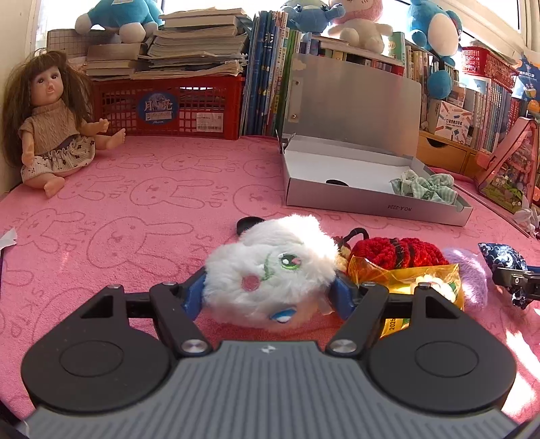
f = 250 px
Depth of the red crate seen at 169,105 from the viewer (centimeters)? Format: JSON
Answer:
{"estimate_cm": 48.1}
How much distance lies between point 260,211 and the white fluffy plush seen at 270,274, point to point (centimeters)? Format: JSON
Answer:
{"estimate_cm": 16.3}
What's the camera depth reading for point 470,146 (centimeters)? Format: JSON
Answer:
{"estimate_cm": 52.1}
